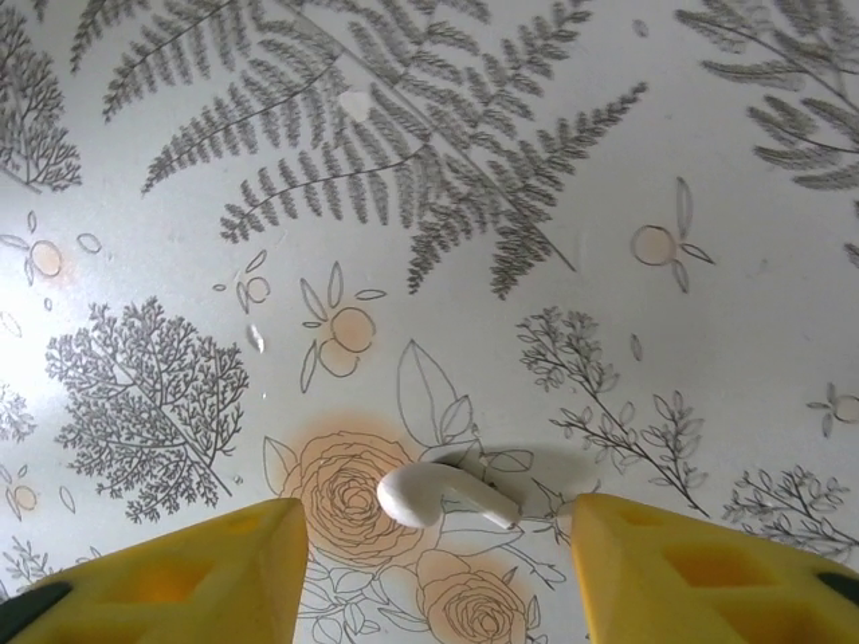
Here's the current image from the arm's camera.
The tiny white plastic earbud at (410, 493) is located 1 inch from the end effector's fingertips.
